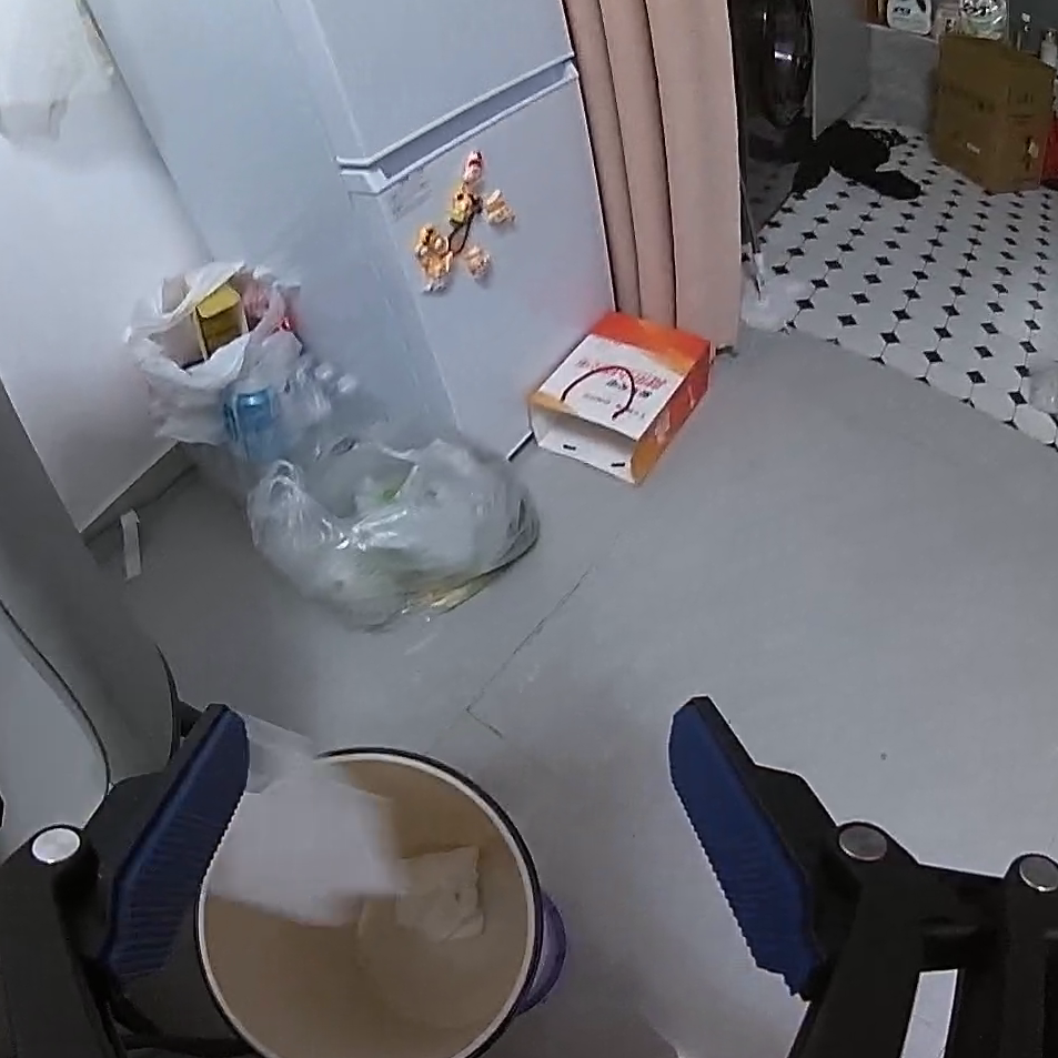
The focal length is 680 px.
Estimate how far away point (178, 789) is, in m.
0.089
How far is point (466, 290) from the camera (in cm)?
88.4
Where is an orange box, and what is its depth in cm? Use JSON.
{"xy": [631, 383], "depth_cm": 104.3}
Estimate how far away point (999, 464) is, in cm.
88.0
